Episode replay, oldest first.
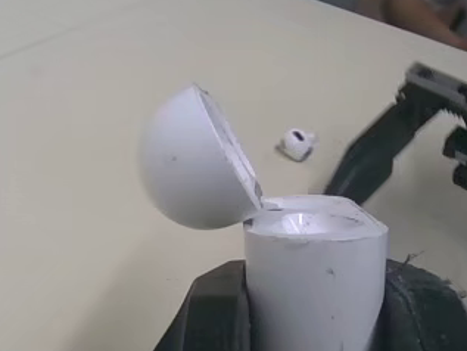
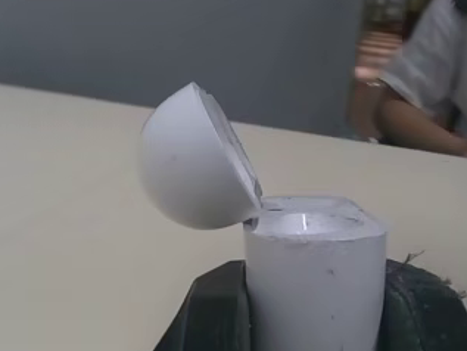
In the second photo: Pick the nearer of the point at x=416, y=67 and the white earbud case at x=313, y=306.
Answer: the white earbud case at x=313, y=306
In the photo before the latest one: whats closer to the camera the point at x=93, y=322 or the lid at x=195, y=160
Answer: the lid at x=195, y=160
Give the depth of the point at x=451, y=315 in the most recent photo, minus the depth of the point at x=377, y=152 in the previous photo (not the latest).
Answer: -17.5 cm
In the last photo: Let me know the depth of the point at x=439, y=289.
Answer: 7.6 cm
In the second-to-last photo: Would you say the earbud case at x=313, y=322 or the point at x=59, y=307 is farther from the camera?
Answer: the point at x=59, y=307
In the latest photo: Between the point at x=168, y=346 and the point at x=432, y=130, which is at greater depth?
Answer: the point at x=432, y=130
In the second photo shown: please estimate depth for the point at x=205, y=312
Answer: 7.4 cm
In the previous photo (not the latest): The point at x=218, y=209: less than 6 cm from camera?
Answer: no
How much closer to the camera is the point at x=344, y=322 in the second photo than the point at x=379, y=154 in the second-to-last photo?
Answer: 17.1 cm
